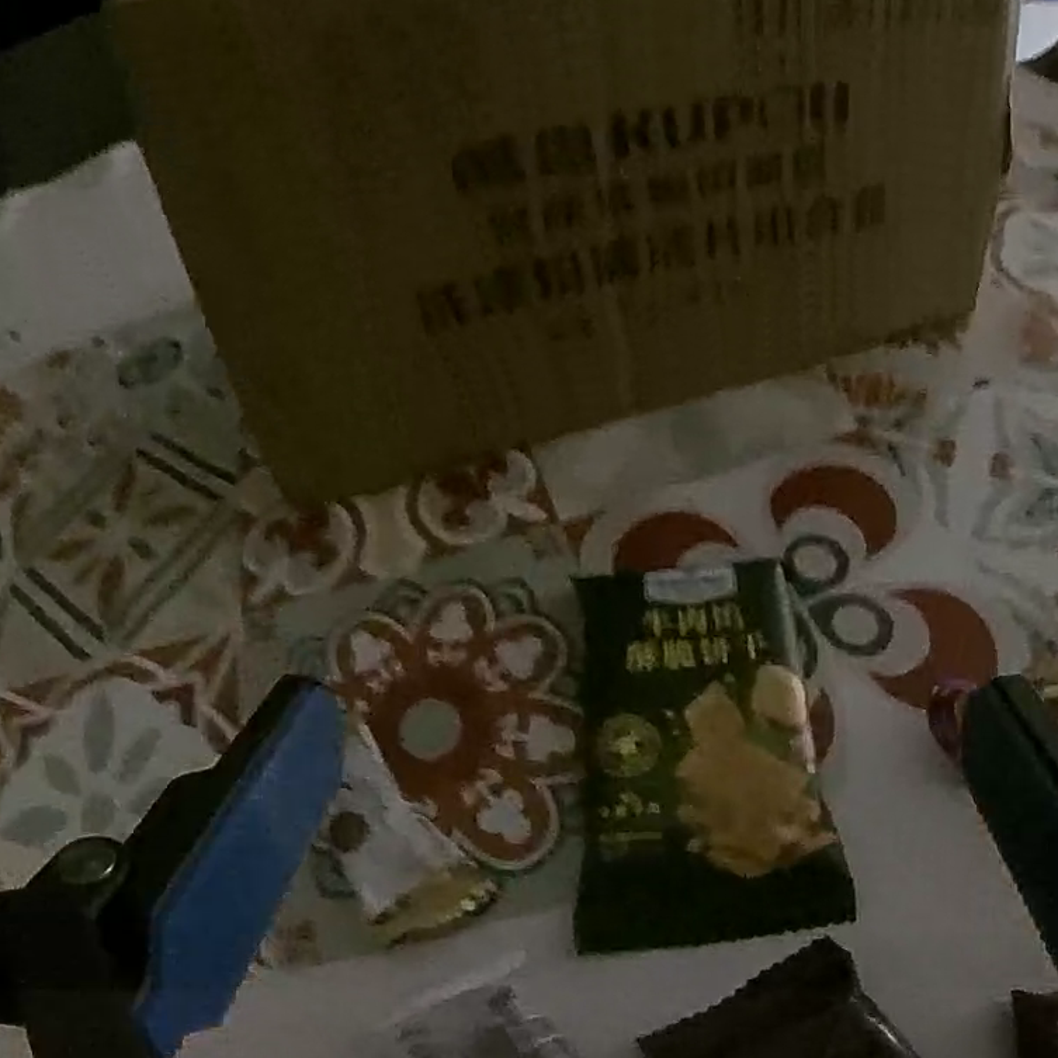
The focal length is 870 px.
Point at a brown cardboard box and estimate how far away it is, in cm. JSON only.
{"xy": [509, 158], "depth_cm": 18.6}
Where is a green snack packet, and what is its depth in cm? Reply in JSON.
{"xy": [713, 836], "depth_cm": 15.3}
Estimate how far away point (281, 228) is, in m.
0.177
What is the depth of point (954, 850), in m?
0.152
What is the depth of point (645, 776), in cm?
16.2
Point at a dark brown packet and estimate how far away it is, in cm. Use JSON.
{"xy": [798, 1033], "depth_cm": 12.1}
